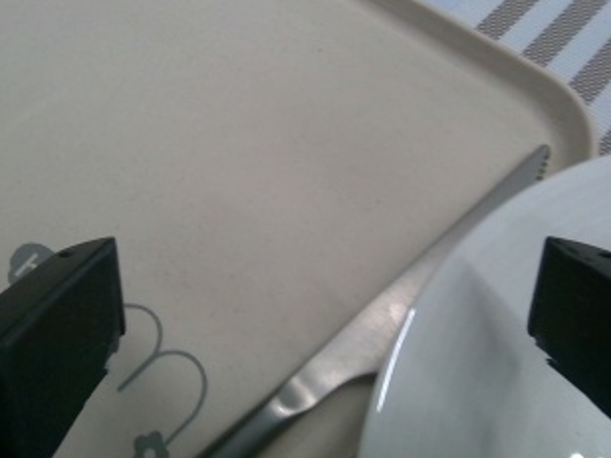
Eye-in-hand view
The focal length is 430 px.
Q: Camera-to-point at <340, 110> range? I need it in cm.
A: About 17.2 cm.
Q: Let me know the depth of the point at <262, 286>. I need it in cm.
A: 14.4 cm.
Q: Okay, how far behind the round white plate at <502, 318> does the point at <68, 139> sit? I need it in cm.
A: Approximately 5.9 cm.
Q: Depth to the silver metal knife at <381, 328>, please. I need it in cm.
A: I'd estimate 13.7 cm.
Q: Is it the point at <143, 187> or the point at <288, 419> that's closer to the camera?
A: Closer: the point at <288, 419>
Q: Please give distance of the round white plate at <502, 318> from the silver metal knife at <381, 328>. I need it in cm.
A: It comes to 3.8 cm.
